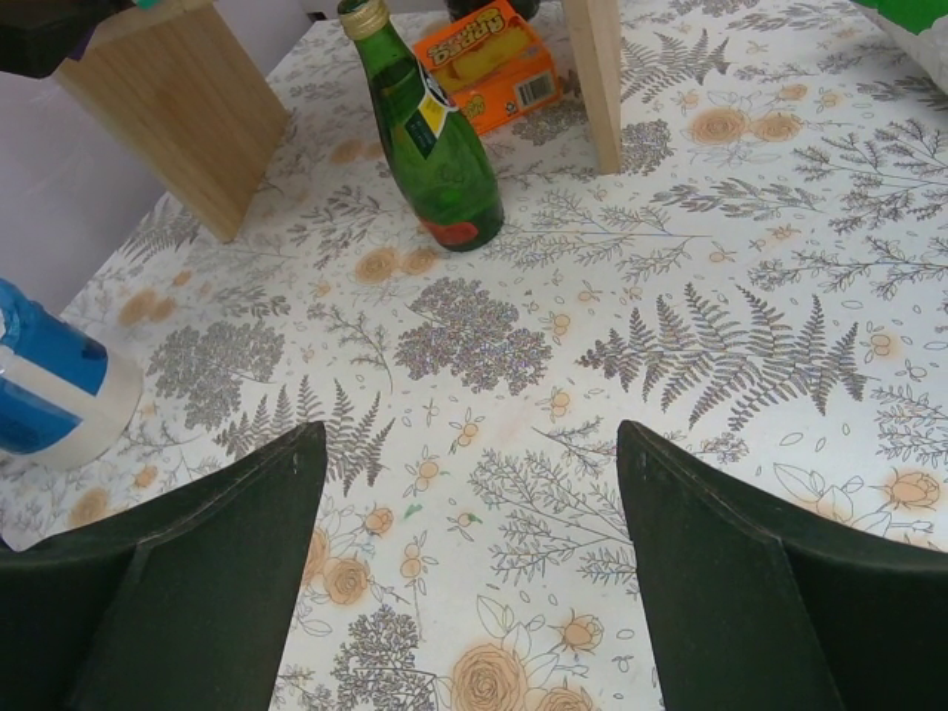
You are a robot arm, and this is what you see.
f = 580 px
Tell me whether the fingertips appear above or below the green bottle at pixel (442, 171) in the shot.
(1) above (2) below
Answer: (2)
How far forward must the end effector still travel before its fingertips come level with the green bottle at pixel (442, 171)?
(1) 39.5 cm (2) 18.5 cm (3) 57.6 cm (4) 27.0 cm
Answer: (4)
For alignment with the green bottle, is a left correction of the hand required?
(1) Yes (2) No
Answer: (1)
